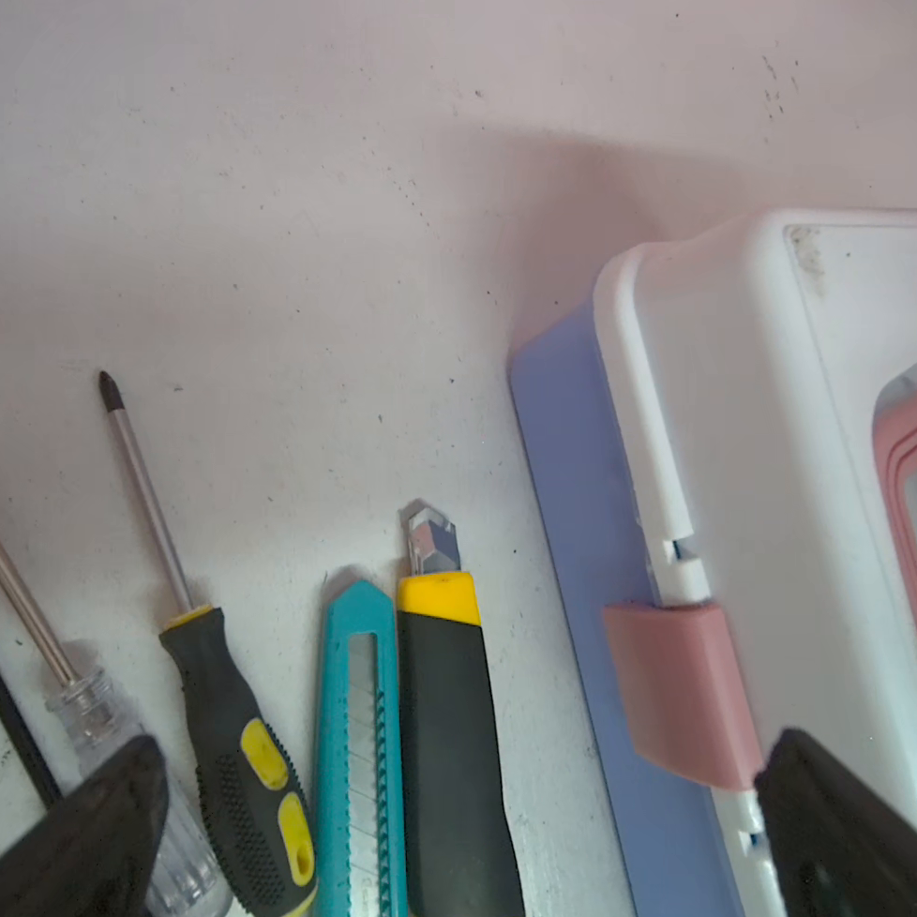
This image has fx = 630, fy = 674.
Query: Is a left pan the correct fix for the pink latch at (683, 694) being off-centre?
Result: no
Query: If I rotate the picture 90 degrees clockwise, is the gripper below or above the pink latch?
Result: above
